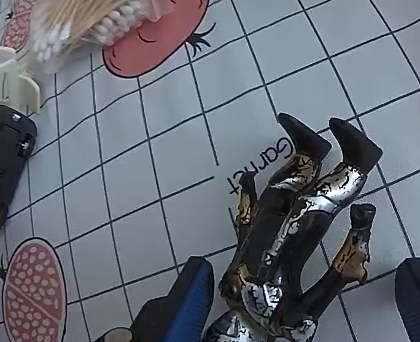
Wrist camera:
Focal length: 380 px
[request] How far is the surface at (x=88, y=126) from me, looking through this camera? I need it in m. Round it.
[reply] approx. 0.19 metres
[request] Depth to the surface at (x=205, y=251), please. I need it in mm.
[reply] approx. 147 millimetres
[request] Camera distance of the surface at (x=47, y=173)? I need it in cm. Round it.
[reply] approx. 20 centimetres
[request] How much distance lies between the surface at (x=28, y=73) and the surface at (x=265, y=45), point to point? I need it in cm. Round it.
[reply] approx. 15 centimetres
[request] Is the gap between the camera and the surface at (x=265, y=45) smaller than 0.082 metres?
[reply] no
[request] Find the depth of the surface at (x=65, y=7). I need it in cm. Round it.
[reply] approx. 19 centimetres
